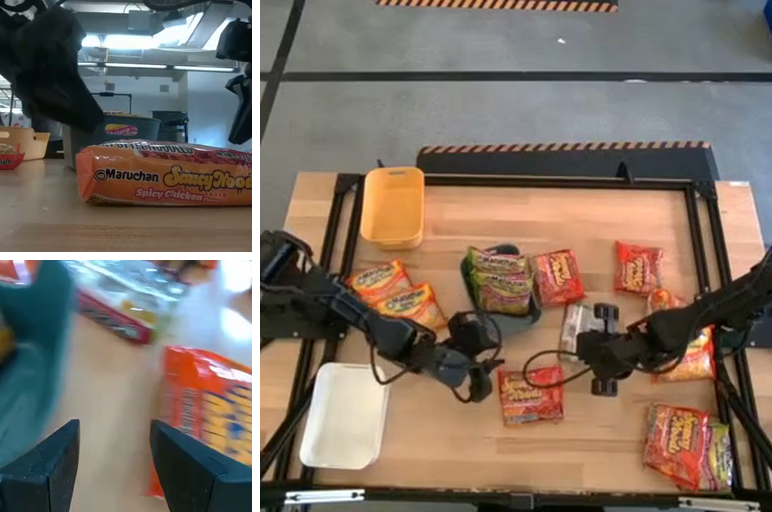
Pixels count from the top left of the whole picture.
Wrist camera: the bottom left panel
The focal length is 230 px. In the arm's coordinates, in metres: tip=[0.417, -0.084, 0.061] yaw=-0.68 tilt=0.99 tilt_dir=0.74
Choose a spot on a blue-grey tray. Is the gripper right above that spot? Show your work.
Blue-grey tray: at (1, 428)
Going straight down, the gripper lands at: (86, 469)
Offset right in the image ≈ -0.066 m
Offset up in the image ≈ 0.028 m
Image right, in the arm's axes = (cos(yaw), sin(yaw)) = (cos(-0.68), sin(-0.68)) = (0.778, -0.629)
Image up, in the arm's axes = (-sin(yaw), cos(yaw)) = (0.629, 0.778)
Move = offset right × image right + offset up × image up = -0.066 × (0.778, -0.629) + 0.028 × (0.629, 0.778) = (-0.034, 0.063) m
Target = tip + move = (0.417, -0.084) + (-0.034, 0.063) = (0.383, -0.021) m
Length of the move = √((-0.034)² + 0.063²) = 0.072 m
Lined up (within 0.02 m)? 0.072 ≥ 0.02, so no
